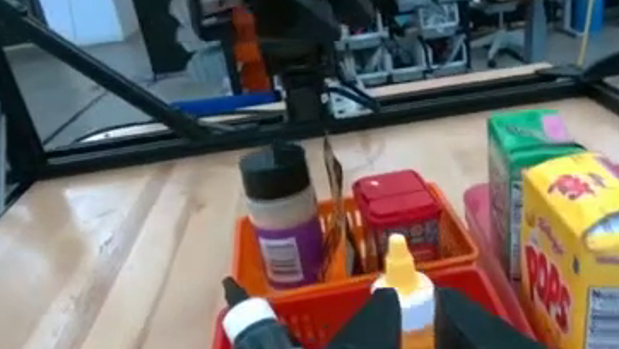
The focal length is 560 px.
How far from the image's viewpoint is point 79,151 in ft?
2.54

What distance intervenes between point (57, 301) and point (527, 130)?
0.39m

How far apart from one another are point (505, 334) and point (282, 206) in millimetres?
282

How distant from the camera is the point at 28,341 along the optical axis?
419mm

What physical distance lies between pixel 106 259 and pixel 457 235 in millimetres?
330

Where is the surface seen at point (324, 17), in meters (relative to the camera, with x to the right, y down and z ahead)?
(0.011, -0.110, 0.402)

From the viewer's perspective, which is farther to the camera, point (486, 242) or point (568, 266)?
point (486, 242)

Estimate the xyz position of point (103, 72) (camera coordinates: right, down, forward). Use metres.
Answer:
(-0.246, -0.121, 0.702)

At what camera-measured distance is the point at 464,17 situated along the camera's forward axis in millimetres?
2229

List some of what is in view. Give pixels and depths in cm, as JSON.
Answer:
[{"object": "jar", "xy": [282, 212], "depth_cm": 35.9}]

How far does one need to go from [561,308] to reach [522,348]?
0.619 ft

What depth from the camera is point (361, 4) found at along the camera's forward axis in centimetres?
41.8

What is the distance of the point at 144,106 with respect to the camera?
0.71m

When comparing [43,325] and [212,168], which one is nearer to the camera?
[43,325]

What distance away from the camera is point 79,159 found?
2.450 ft

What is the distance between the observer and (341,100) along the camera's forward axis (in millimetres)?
761

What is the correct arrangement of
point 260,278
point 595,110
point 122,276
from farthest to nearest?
point 595,110, point 122,276, point 260,278

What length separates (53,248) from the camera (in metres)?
0.56
